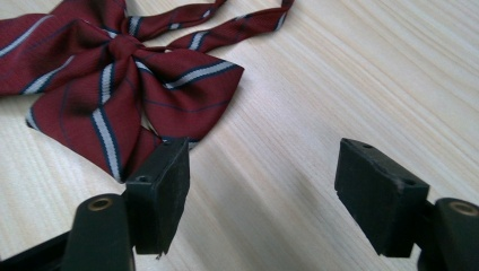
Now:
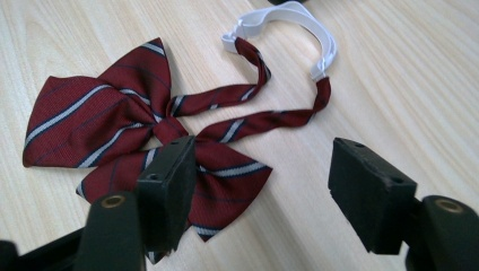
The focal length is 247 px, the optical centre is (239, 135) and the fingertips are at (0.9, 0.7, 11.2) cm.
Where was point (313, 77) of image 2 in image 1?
out of view
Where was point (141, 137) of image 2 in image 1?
[96, 56]
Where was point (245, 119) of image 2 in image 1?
[209, 31]
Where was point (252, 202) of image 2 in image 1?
[228, 108]
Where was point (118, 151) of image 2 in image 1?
[69, 74]
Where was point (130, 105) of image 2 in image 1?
[81, 27]
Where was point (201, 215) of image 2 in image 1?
[171, 128]
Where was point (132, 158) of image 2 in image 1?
[86, 78]
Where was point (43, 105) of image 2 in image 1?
out of view
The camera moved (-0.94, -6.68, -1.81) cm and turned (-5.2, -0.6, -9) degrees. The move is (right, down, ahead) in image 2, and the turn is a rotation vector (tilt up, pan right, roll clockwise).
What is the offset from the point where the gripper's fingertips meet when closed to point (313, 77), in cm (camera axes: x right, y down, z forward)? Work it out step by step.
Same point in image 1: out of view, so can't triangulate
Estimated depth ≈ 17.1 cm
Right of the camera = (x - centre x) · depth / focal length = (313 - 239) · 17.1 / 247 = 5.1 cm
Down from the camera = (y - centre y) · depth / focal length = (77 - 135) · 17.1 / 247 = -4.0 cm
Offset = (right, down, depth) - fingertips = (5.1, -4.0, 17.1) - (0.9, 0.7, 11.2) = (4.2, -4.7, 5.9) cm
Between the fingers? no
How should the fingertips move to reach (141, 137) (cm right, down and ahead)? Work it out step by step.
Same point in image 1: (96, 56)
Lens distortion: small
Without the rotation = (96, 56) rotated by (5.2, 0.6, 9) degrees = (110, 9)
Parallax in y = 9 - 137 = -128 px
Pixels from centre = 9 - 135 = -126 px
Depth = (focal length · move down - pixels from centre · move ahead) / parallax = (247 · (-6.68) - (-126) · (-1.81)) / (-128) = (-1649.96 - 228.06) / (-128) = -1878.02 / (-128) = 14.7 cm
Right of the camera = (x - centre x) · depth / focal length = (141 - 239) · 14.7 / 247 = -5.8 cm
Down from the camera = (y - centre y) · depth / focal length = (137 - 135) · 14.7 / 247 = 0.1 cm
Offset = (right, down, depth) - fingertips = (-5.8, 0.1, 14.7) - (0.9, 0.7, 11.2) = (-6.7, -0.6, 3.5) cm
Between the fingers? no
